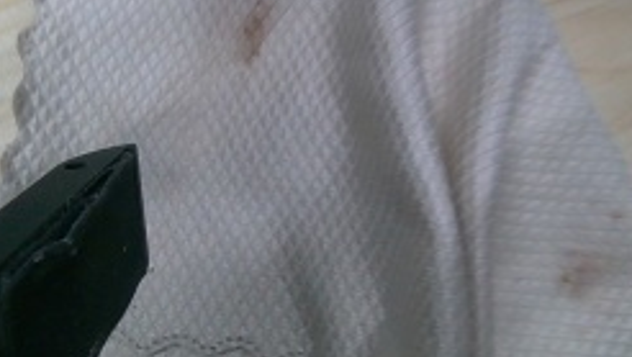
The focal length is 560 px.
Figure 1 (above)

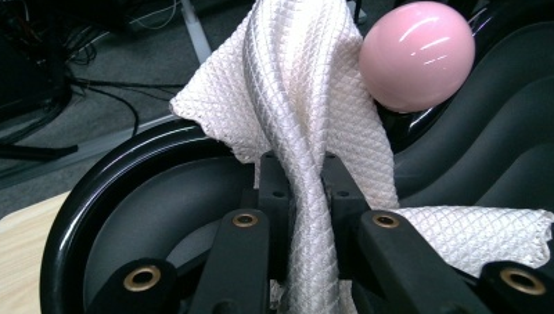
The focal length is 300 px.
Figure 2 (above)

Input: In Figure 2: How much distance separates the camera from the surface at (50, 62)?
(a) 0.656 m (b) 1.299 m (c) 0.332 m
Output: b
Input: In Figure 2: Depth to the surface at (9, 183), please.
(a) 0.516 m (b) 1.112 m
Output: b
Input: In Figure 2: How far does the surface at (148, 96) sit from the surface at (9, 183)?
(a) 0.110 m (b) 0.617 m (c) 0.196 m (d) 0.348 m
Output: b
